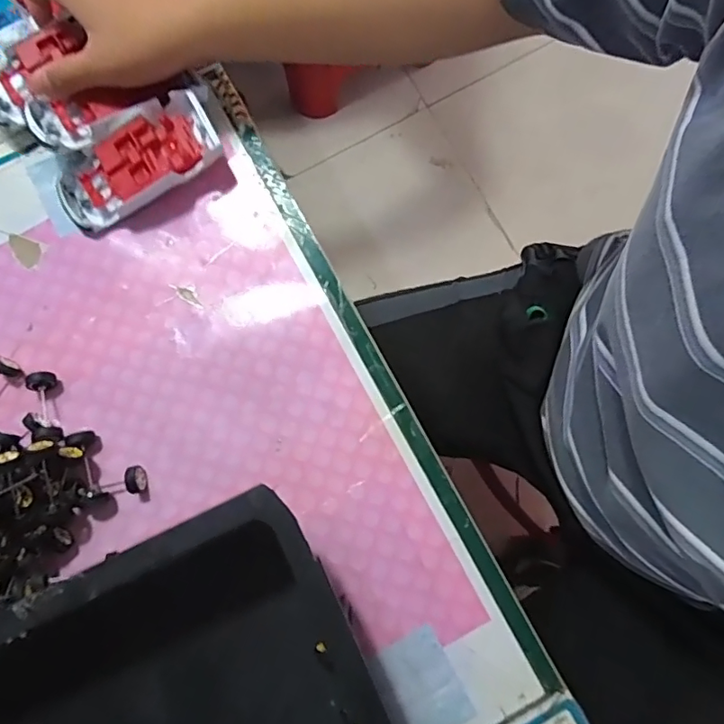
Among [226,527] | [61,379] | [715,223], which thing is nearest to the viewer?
[715,223]

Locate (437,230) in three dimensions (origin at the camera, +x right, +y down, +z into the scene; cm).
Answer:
(17.2, -30.2, 119.3)

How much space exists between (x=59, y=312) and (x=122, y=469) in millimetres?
134

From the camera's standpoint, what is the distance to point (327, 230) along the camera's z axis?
1.180 m

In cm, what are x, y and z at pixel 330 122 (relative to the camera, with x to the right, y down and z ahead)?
(-7.1, -54.4, 118.5)

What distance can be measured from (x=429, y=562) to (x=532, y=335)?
0.222m

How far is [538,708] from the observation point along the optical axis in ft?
1.198

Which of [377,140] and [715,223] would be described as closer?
[715,223]

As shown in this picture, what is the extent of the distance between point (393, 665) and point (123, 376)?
0.291m

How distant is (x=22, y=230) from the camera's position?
16.32 inches

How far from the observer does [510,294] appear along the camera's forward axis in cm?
51.4

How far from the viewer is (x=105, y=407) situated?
0.398 meters

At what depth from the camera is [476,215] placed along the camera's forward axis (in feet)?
3.872

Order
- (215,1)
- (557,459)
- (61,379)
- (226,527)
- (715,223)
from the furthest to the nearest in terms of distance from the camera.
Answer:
(557,459)
(61,379)
(215,1)
(226,527)
(715,223)

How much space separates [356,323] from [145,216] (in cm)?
18.7

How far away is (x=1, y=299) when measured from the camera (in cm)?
40.9

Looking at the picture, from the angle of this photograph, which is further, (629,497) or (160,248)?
(160,248)

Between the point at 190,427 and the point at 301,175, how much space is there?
917mm

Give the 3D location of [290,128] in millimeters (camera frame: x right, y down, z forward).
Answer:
(-162, -528, 1176)

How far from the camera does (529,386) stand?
478 millimetres

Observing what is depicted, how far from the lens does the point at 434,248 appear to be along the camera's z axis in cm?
118.9

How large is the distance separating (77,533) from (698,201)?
43.6 cm

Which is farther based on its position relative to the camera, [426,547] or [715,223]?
[426,547]
